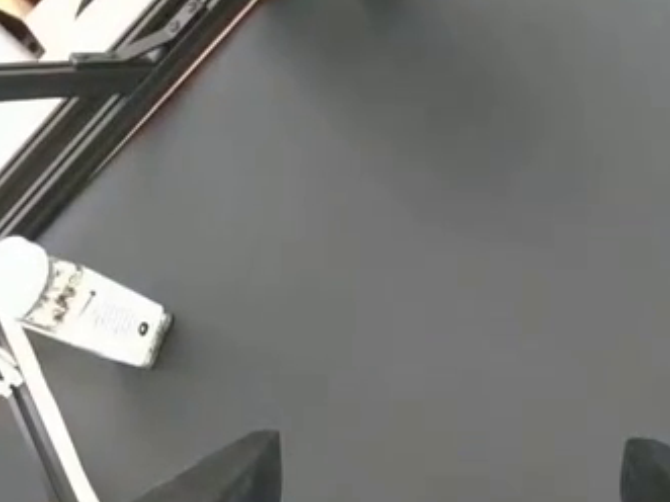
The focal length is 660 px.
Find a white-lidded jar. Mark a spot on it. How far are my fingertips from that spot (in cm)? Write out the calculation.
Where the fingertips would meet: at (458, 457), depth ≈ 10.9 cm
White-lidded jar: at (39, 290), depth ≈ 35.4 cm
Ahead = object depth - fingertip depth = 35.4 - 10.9 = 24.5 cm
Right of the fingertips ≈ -20.3 cm
Down from the fingertips ≈ -4.8 cm
Total distance = sqrt(ahead^2 + right^2 + down^2) = sqrt(24.5^2 + (-20.3)^2 + (-4.8)^2) = 32.2 cm
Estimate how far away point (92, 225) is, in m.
0.50
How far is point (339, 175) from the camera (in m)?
0.42
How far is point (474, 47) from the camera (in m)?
0.40
